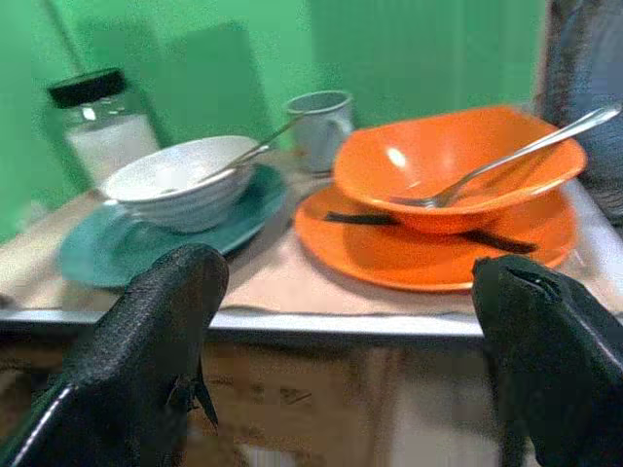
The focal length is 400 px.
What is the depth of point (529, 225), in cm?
29.5
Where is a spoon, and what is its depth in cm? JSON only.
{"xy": [252, 152], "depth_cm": 37.5}
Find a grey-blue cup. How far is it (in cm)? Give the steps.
Location: (321, 127)
Edges: (291, 137), (353, 126)
Size in the image = sqrt((353 - 291)^2 + (137 - 126)^2) = 63 px
Actual size: about 7.3 cm
Distance from the camera = focal length * actual size / size in the image = 400 * 7.3 / 63 = 46.3 cm
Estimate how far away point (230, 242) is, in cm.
35.7
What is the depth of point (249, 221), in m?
0.380
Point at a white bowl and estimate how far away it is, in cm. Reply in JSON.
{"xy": [180, 180], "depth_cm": 43.8}
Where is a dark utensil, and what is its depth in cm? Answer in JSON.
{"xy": [491, 237], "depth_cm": 29.4}
